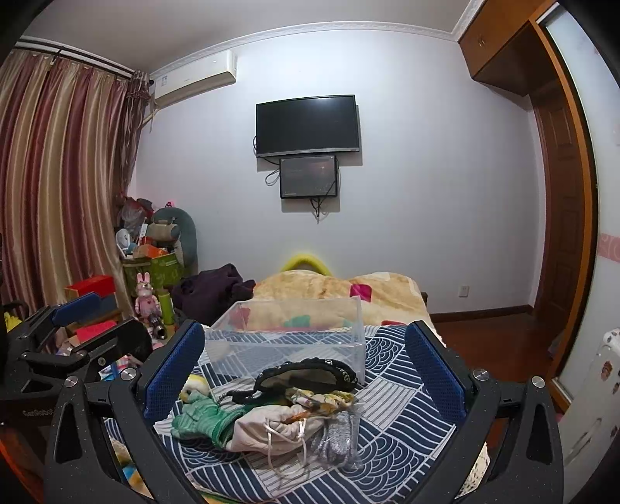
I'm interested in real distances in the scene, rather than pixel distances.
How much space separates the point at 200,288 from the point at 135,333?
84.6 centimetres

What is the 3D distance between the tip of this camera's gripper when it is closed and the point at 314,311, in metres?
0.344

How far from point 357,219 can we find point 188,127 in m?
1.620

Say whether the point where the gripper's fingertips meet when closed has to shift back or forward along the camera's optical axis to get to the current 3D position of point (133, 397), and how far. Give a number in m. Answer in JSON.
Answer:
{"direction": "back", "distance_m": 0.077}

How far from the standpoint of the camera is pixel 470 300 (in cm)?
160.1

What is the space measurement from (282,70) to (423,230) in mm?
1662

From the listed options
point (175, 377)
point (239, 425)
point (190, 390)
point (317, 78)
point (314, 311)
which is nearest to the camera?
point (175, 377)

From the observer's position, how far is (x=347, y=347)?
296mm

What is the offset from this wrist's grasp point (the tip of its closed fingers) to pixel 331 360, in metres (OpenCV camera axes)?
(0.031, 0.080, 0.123)

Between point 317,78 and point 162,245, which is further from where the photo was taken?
point 162,245

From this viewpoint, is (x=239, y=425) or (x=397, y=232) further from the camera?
(x=397, y=232)

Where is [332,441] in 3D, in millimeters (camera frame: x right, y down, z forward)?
(30, 188, 191)

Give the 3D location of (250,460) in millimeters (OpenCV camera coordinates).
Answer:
(-59, 227, 192)

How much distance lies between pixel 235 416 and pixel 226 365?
0.141 meters

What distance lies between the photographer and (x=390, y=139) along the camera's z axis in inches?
58.31

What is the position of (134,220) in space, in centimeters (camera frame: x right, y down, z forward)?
(-146.5, -32.3, 169.0)

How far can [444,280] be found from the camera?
1613mm

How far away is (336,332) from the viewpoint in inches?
18.09

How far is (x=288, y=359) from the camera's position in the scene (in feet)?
1.045

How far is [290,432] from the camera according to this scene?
0.619 feet

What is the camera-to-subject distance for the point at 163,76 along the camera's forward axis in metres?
1.479

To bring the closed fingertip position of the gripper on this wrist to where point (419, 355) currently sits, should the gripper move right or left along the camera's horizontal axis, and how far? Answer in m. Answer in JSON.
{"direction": "right", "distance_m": 0.052}

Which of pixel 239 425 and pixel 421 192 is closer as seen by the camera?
pixel 239 425

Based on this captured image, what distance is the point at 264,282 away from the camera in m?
1.038

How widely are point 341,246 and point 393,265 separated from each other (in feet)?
1.343

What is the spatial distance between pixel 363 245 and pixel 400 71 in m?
1.443

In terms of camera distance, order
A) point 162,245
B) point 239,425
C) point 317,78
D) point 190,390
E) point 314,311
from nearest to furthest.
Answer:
point 239,425 < point 190,390 < point 314,311 < point 317,78 < point 162,245
